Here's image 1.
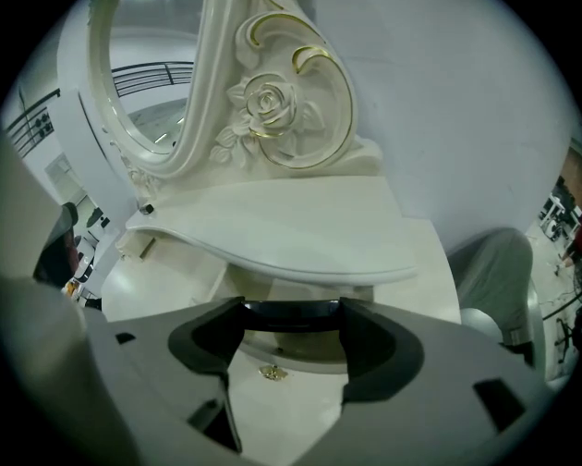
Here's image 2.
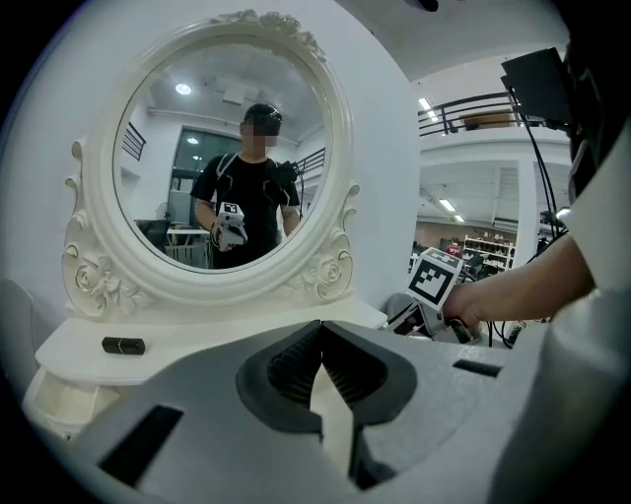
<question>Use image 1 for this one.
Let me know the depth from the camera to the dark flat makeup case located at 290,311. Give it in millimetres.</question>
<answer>75 mm</answer>
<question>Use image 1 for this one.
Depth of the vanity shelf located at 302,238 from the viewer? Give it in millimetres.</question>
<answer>114 mm</answer>
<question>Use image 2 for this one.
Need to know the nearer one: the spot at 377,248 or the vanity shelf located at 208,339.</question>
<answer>The vanity shelf located at 208,339</answer>
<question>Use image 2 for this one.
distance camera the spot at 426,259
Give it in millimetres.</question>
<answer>183 mm</answer>
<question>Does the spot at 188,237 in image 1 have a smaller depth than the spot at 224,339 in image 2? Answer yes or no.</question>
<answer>Yes</answer>
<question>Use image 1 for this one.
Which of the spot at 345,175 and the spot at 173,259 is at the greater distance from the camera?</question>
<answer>The spot at 173,259</answer>
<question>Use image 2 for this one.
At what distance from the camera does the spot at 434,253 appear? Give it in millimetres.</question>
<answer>187 mm</answer>
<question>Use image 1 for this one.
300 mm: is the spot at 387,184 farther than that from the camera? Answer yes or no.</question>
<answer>No</answer>
